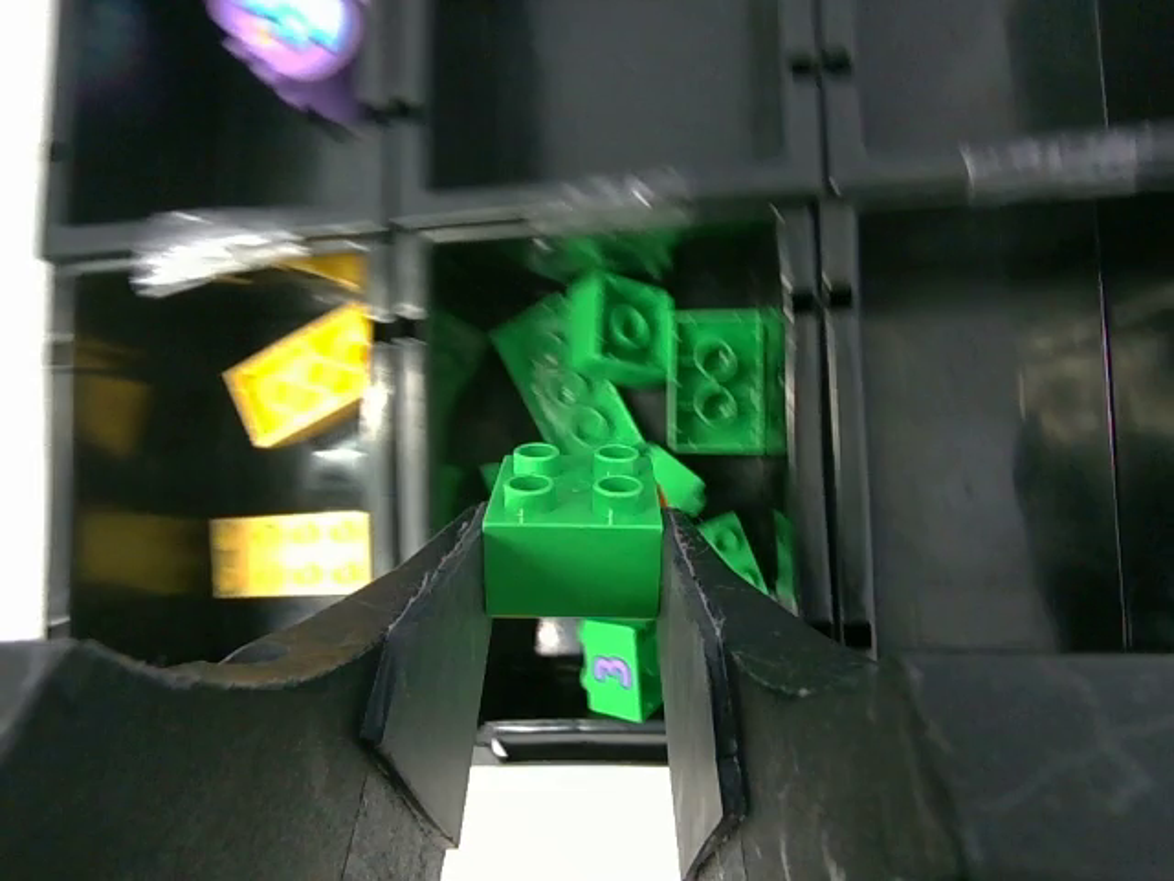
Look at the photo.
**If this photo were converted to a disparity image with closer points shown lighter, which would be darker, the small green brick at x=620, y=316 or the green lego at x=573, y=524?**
the small green brick

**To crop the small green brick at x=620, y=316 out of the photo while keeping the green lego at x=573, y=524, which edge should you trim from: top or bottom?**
top

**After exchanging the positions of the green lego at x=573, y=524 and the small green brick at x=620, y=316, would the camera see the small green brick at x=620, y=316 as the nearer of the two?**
yes

